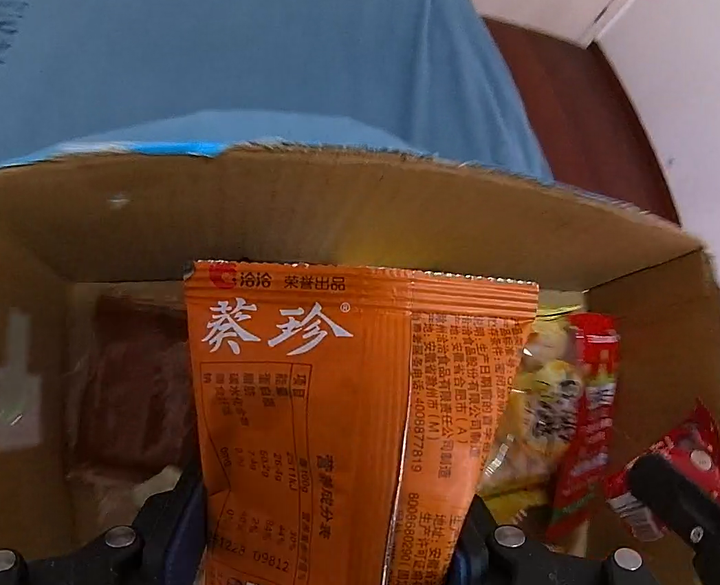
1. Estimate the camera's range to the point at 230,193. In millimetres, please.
Maybe 118 millimetres.
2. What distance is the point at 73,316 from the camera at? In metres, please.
Roughly 0.164 metres.
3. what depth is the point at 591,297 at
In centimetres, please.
Approximately 26.8 centimetres.
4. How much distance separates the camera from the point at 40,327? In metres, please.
Estimated at 0.135 metres.
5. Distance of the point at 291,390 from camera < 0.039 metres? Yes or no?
no
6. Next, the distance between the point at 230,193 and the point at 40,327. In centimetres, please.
Close to 10.2 centimetres.
